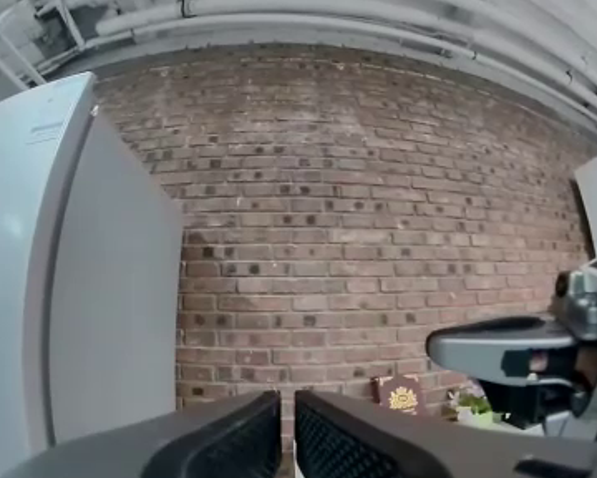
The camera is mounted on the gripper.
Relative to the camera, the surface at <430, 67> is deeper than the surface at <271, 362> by 19 inches.
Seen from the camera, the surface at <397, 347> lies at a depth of 31 inches.
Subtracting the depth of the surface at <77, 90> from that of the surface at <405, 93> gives 34 inches.
